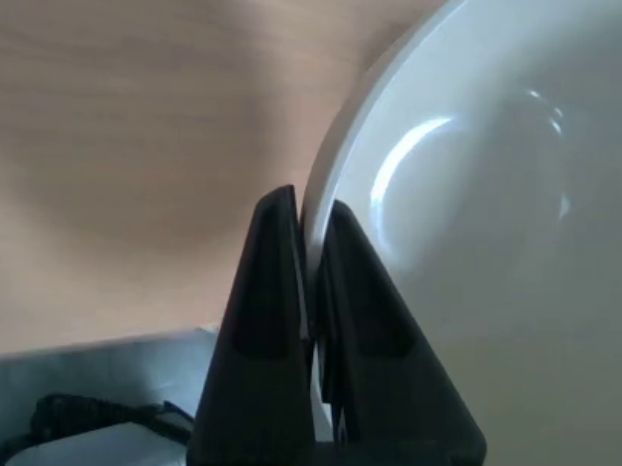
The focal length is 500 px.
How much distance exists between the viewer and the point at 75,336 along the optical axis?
0.493 feet

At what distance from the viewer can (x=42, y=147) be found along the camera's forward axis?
149 millimetres

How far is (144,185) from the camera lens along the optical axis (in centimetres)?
17.0

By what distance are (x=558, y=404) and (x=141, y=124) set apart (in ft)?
0.543

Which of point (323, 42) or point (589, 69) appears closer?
point (589, 69)

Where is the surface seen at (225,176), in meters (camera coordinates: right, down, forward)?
(-0.033, -0.022, 0.193)

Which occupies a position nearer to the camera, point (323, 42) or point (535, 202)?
point (535, 202)

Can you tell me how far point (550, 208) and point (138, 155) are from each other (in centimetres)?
14.4

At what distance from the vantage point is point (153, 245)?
0.555ft

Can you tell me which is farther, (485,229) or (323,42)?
(323,42)

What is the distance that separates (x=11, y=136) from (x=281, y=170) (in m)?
0.105

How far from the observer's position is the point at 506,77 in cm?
15.7

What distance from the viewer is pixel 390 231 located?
167mm

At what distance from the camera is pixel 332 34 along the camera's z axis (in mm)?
247

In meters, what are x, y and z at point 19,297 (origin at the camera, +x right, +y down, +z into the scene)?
(-0.085, 0.019, 0.139)

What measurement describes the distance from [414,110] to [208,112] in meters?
0.082

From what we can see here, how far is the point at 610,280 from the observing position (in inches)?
6.93

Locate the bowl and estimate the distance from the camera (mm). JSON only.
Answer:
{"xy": [543, 257], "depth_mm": 180}
